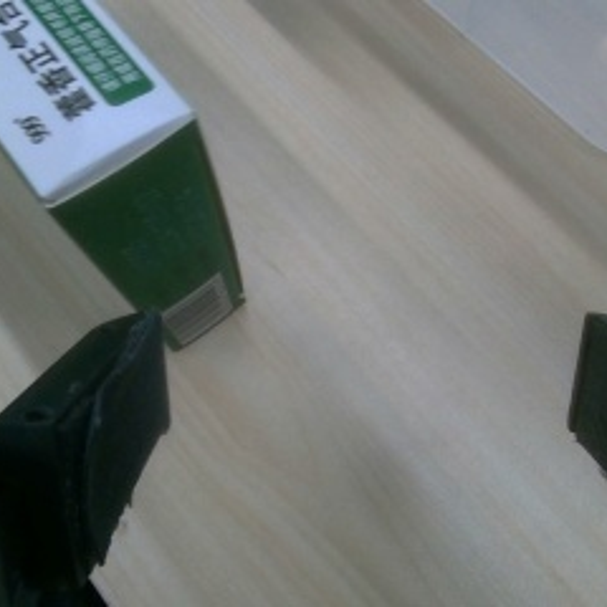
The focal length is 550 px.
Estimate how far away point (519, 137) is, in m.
0.206
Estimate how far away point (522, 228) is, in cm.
19.2
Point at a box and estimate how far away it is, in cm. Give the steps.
Pixel: (89, 120)
Edges: (28, 183), (166, 81)
Apparent size = √((166 − 28)² + (183 − 81)²) = 172 px
True size ≈ 2.7 cm
Distance = focal length × true size ÷ apparent size = 550 × 2.7 ÷ 172 = 8.6 cm
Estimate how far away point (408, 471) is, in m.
0.161
